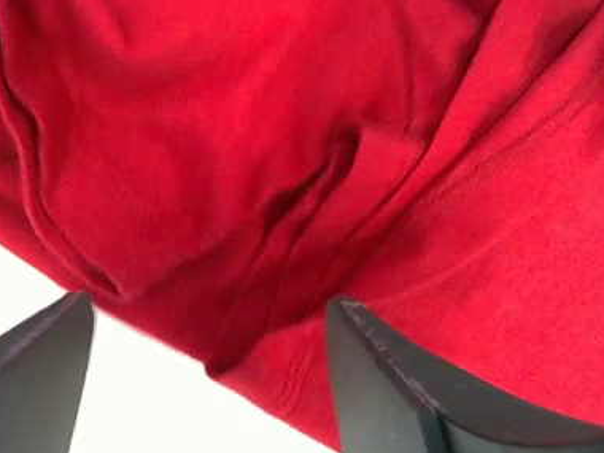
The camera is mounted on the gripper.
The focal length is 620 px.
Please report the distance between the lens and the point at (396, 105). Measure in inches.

7.4 inches

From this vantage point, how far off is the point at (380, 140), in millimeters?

181 millimeters

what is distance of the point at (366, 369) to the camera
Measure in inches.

4.4 inches

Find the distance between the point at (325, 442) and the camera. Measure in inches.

7.9 inches

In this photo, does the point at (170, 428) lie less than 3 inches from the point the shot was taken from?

no

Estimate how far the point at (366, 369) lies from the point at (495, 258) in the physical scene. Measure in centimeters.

10.2 centimeters

